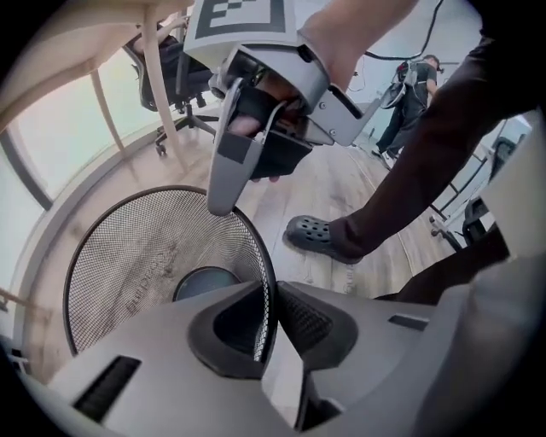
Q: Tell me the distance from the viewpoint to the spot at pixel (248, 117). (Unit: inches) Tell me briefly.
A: 2.8 inches from the camera.
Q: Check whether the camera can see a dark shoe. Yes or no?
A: yes
